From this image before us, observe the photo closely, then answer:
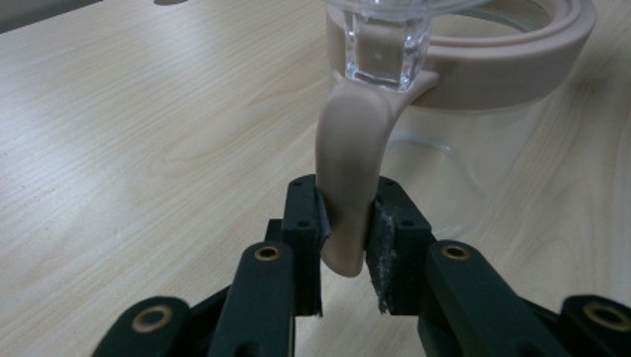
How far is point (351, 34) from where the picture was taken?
0.06m

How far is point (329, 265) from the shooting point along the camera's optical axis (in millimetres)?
96

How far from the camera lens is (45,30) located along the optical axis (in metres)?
0.35

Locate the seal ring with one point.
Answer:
[514,67]

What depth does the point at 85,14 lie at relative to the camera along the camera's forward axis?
0.37 m

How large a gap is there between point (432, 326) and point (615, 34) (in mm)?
343

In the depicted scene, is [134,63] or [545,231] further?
[134,63]

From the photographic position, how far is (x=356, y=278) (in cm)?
13.7

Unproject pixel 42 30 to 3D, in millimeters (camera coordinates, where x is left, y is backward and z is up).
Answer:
(297, -349, 161)

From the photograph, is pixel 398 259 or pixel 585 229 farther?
pixel 585 229

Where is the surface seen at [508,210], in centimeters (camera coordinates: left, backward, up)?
(-9.4, -15.7, -1.5)

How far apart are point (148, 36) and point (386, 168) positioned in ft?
0.93

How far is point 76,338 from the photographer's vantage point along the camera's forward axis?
126 millimetres

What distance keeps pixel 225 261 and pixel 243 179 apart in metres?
0.05

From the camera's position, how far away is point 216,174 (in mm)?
184

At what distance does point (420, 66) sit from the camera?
0.06 meters

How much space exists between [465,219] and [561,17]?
0.302 feet

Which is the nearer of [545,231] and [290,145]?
[545,231]
